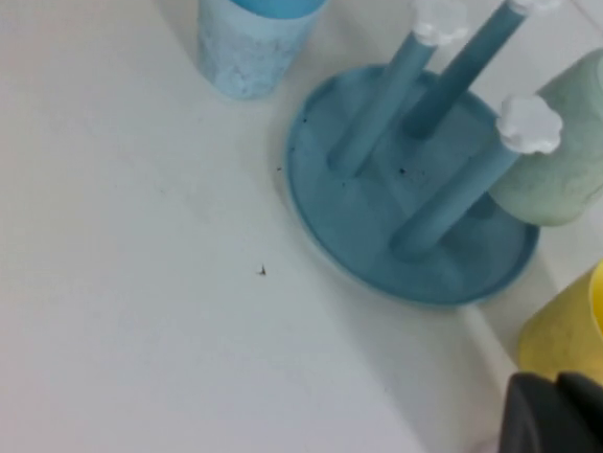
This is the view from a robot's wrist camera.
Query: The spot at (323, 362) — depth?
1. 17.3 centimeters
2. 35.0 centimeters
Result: 2
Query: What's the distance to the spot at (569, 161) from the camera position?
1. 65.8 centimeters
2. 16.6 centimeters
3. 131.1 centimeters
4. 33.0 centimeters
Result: 4
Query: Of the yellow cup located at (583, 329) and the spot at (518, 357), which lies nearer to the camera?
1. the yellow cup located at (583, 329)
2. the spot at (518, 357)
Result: 1
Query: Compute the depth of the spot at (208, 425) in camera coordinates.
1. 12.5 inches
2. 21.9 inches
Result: 1
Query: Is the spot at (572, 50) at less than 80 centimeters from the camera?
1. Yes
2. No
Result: 1
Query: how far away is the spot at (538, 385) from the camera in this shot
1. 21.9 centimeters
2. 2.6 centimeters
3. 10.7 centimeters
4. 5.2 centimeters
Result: 3
